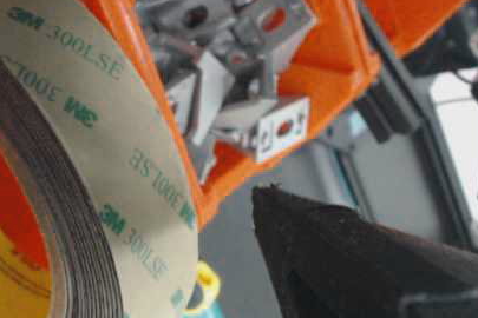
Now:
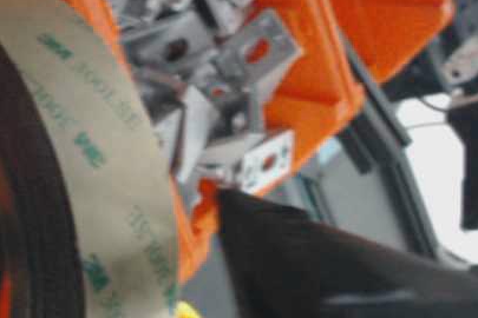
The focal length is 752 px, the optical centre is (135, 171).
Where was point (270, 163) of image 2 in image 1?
[286, 128]
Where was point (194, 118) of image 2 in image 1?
[209, 83]
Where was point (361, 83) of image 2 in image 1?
[379, 53]
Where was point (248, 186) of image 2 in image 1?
[263, 151]
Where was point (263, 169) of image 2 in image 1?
[279, 134]
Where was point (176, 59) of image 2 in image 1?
[195, 26]
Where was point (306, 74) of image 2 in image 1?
[322, 43]
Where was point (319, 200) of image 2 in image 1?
[350, 173]
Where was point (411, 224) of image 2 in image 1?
[442, 198]
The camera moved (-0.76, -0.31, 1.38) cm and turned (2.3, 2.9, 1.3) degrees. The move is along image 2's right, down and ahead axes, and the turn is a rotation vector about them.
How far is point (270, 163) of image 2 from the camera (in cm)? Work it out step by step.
Same point in image 1: (286, 128)
Lens distortion: small
Corrected for the turn = (286, 128) rotated by (-2.3, -2.9, -1.3) degrees = (246, 156)
Parallax in x = 246 − 270 = -24 px
Pixels from centre = 246 − 135 = 111 px
Depth = (focal length × move right − pixels from centre × move ahead) ÷ parallax = (752 × (-0.76) − 111 × 1.38) ÷ (-24) = (-571.52 − 153.18) ÷ (-24) = -724.7 ÷ (-24) = 30.2 cm
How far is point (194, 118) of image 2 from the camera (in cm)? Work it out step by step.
Same point in image 1: (209, 83)
Lens distortion: small
Corrected for the turn = (209, 83) rotated by (-2.3, -2.9, -1.3) degrees = (169, 113)
Parallax in x = 169 − 194 = -25 px
Pixels from centre = 169 − 135 = 34 px
Depth = (focal length × move right − pixels from centre × move ahead) ÷ parallax = (752 × (-0.76) − 34 × 1.38) ÷ (-25) = (-571.52 − 46.92) ÷ (-25) = -618.44 ÷ (-25) = 24.7 cm
